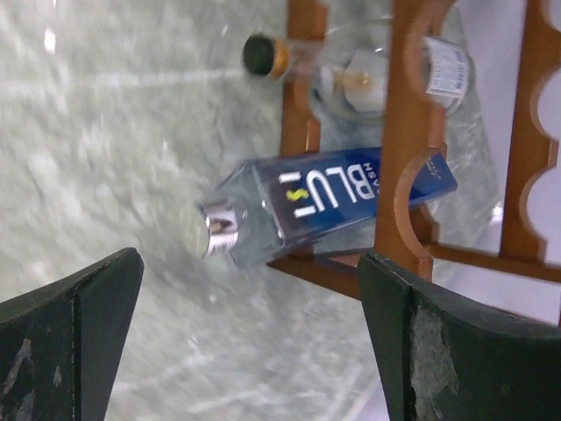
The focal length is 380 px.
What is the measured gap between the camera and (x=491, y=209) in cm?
64.0

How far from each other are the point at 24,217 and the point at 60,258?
1.35 inches

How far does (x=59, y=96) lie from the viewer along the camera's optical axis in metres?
0.238

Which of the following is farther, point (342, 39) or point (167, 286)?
point (342, 39)

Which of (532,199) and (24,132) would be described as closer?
(24,132)

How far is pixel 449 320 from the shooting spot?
0.254 ft

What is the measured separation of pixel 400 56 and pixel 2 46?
0.247 m

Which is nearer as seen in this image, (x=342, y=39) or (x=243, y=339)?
(x=243, y=339)

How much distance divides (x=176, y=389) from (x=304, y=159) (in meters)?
0.217

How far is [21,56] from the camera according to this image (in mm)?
223

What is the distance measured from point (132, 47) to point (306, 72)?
0.470 feet

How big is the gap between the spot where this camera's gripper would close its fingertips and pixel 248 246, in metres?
0.091

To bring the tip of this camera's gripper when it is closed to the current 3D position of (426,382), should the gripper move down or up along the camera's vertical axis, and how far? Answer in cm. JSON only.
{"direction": "down", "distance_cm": 2.1}

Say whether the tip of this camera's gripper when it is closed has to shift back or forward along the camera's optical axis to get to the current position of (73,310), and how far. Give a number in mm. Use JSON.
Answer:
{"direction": "back", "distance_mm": 53}

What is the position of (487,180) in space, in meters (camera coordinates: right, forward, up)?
(0.332, 0.622, 0.049)

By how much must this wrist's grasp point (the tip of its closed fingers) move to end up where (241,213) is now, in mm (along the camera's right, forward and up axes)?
(-11, 81, 16)

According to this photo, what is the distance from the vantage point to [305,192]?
0.834 feet

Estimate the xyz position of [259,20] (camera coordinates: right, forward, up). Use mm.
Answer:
(-18, 326, 164)

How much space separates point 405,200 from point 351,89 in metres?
0.165

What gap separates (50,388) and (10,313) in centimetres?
2.0

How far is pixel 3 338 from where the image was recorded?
2.76 inches

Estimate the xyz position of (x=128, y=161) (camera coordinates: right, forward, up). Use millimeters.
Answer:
(-110, 270, 35)

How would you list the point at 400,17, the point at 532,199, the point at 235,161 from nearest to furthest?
the point at 400,17
the point at 235,161
the point at 532,199

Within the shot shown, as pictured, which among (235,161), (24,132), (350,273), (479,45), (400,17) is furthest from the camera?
(479,45)

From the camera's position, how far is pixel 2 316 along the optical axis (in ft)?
0.258

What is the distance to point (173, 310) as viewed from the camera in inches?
11.96

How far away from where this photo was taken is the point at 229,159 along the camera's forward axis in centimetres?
32.1
